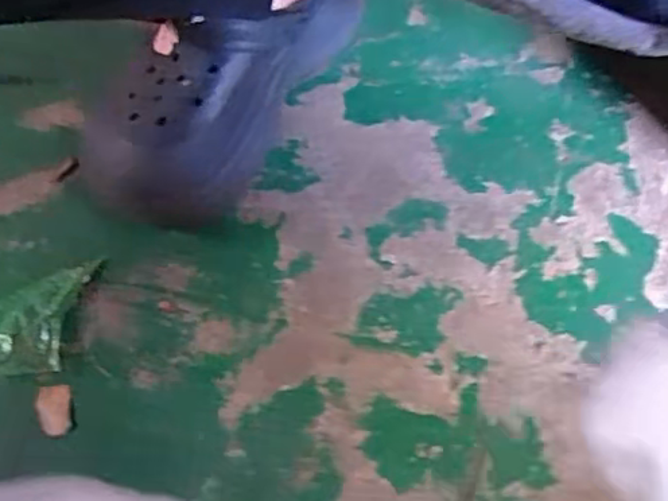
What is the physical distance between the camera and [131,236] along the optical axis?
552 mm

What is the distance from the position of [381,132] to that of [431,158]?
42mm

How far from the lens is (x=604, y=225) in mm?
547

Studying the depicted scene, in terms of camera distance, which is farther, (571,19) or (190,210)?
(190,210)

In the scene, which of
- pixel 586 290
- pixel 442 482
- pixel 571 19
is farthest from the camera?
pixel 586 290

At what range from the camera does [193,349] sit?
1.710 ft

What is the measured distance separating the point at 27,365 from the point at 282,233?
0.188m

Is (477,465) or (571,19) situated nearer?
(571,19)

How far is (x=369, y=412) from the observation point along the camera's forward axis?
1.644 ft

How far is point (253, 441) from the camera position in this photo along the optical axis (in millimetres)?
494

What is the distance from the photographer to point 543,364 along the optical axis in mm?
505

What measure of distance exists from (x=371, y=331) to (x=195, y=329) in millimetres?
115

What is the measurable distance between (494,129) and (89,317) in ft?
1.029

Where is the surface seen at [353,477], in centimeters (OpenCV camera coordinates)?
(1.2, 13.7, 48.5)

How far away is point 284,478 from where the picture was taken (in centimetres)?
48.2

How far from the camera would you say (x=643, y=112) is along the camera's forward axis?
58.1 centimetres

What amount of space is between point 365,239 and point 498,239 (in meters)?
0.091

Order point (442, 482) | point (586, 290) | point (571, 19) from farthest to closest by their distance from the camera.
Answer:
point (586, 290), point (442, 482), point (571, 19)

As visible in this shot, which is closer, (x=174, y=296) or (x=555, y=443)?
(x=555, y=443)

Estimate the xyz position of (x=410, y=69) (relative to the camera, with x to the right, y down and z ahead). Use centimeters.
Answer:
(5.8, -13.8, 61.0)

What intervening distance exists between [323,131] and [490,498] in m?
0.280

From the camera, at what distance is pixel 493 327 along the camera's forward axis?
51.7 cm

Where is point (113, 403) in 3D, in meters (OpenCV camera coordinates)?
(-0.140, 0.097, 0.508)
